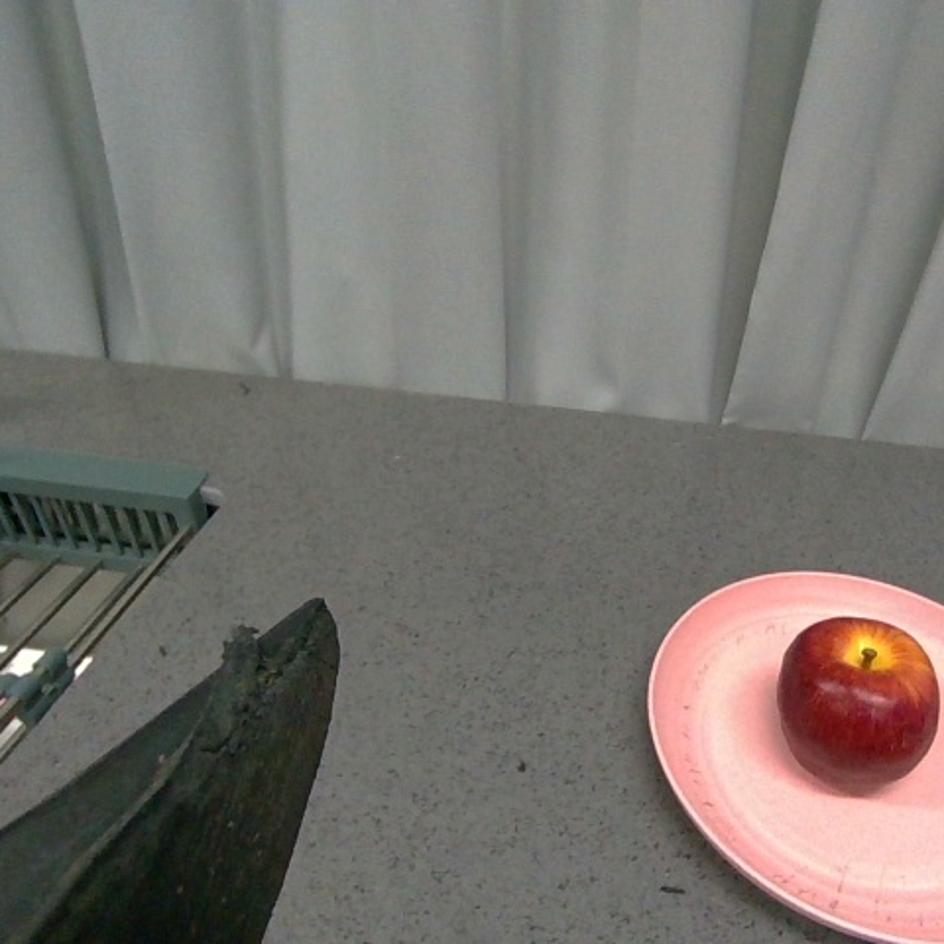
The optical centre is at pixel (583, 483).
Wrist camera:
- State the position of the apple relative to the fingertips of the gripper as x, y, z values in centimetres, with the camera axes being x right, y down, z forward.
= (11.8, 7.7, 26.5)
